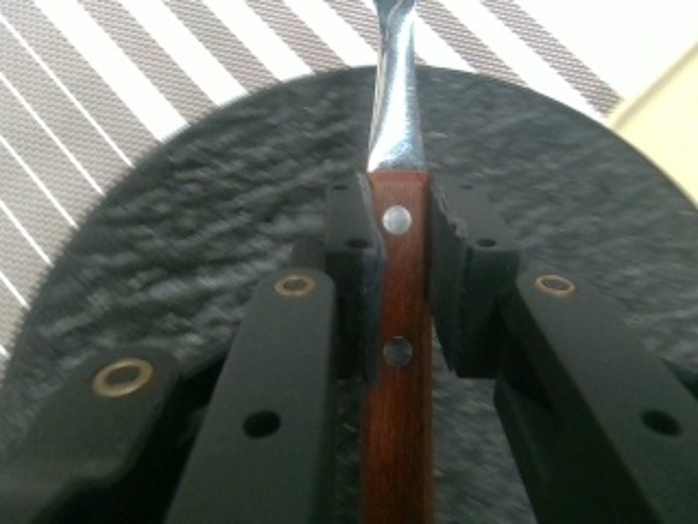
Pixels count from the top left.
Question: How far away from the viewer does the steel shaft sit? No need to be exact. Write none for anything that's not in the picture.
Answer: Approximately 11 cm

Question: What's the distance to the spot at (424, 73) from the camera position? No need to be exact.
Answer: Approximately 14 cm

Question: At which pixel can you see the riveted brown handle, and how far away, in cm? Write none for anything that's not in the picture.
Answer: (400, 317), 10 cm

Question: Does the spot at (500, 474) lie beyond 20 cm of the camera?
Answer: No

